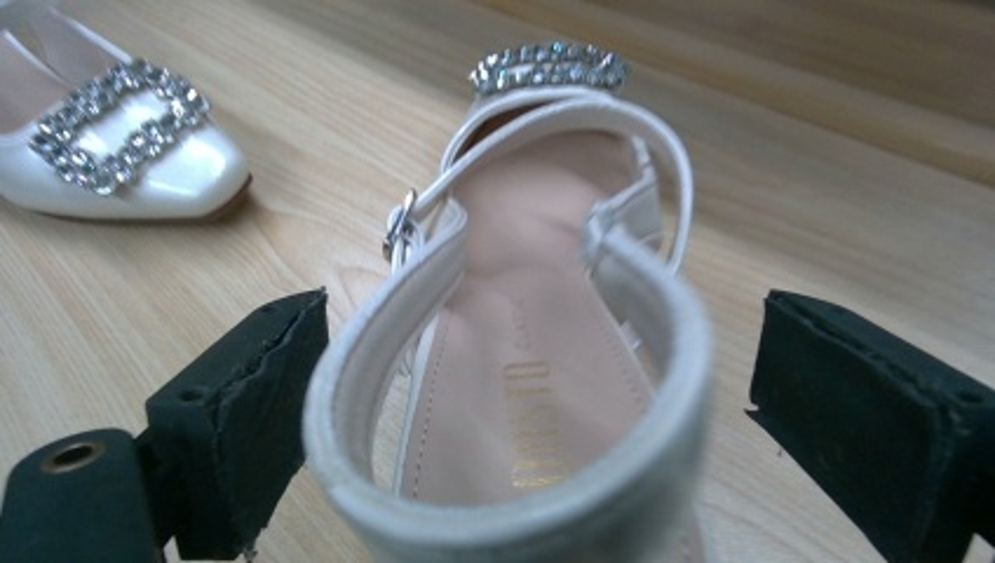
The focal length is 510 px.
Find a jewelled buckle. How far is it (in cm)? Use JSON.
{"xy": [97, 174], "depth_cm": 18.5}
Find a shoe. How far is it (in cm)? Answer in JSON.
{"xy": [503, 437], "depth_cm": 12.8}
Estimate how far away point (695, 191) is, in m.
0.206
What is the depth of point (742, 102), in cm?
23.6
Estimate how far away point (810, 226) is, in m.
0.191
